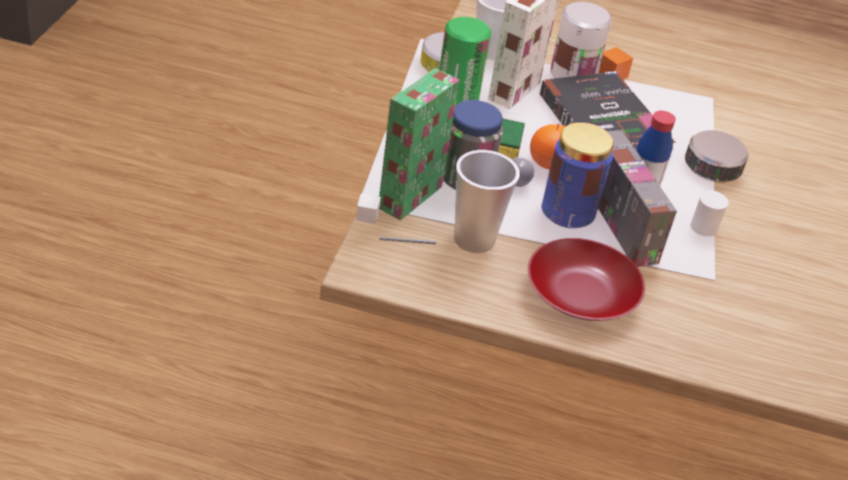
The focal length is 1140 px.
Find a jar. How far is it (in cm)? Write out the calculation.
Pixel: (577, 175)
Endpoints: (564, 227), (590, 124)
Size in pixels = √((590 − 564)² + (227 − 124)²) = 106 px
True size ≈ 13.7 cm
Distance from the camera = focal length × true size ÷ size in pixels = 1140 × 13.7 ÷ 106 = 147.3 cm
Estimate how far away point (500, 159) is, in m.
1.41
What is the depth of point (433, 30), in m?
3.15
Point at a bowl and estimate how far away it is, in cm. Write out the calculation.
Pixel: (586, 279)
Endpoints: (529, 260), (642, 298)
Size in pixels = √((642 − 529)² + (298 − 260)²) = 119 px
True size ≈ 14.5 cm
Distance from the camera = focal length × true size ÷ size in pixels = 1140 × 14.5 ÷ 119 = 138.9 cm
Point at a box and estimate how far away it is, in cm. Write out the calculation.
Pixel: (417, 143)
Endpoints: (404, 217), (427, 73)
Size in pixels = √((427 − 404)² + (217 − 73)²) = 146 px
True size ≈ 18.6 cm
Distance from the camera = focal length × true size ÷ size in pixels = 1140 × 18.6 ÷ 146 = 145.2 cm
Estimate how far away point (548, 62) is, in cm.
180.3
